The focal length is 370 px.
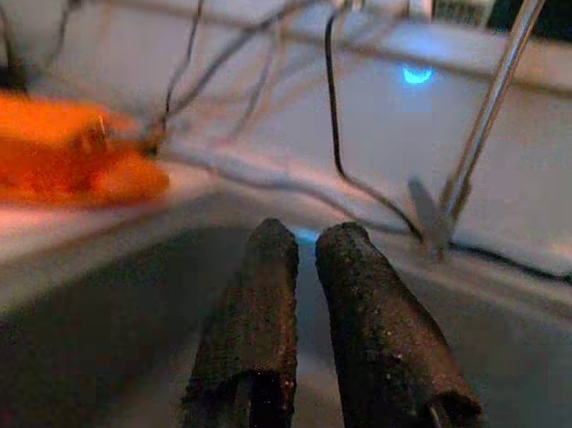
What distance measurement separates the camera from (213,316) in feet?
0.24

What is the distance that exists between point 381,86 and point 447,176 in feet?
0.43

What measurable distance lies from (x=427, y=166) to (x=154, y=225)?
1.020 ft

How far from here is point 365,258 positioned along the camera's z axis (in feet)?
0.26

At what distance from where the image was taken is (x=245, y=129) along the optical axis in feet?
1.63

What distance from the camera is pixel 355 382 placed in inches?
2.46

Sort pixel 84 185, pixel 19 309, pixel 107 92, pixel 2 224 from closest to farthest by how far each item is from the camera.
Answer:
1. pixel 19 309
2. pixel 2 224
3. pixel 84 185
4. pixel 107 92

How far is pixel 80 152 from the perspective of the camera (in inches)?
11.69

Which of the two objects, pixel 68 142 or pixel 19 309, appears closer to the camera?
pixel 19 309

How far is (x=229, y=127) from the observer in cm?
50.5

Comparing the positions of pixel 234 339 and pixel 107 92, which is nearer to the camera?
pixel 234 339

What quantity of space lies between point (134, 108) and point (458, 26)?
439 millimetres

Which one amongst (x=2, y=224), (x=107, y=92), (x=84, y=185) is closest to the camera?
(x=2, y=224)

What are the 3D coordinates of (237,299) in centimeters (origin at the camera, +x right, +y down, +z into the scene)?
(-0.9, 1.6, 6.7)

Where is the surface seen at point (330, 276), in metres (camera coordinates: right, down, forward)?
(0.010, 0.014, 0.080)

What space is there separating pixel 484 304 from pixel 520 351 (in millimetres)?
54

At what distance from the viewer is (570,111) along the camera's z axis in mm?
375

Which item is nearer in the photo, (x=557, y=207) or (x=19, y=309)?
(x=19, y=309)

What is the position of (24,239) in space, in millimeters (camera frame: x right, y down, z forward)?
(-187, 18, 259)

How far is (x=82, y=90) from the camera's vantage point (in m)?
0.57

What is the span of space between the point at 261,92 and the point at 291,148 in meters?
0.08

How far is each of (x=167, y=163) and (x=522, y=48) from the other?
42.9 cm

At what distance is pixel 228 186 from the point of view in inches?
18.65
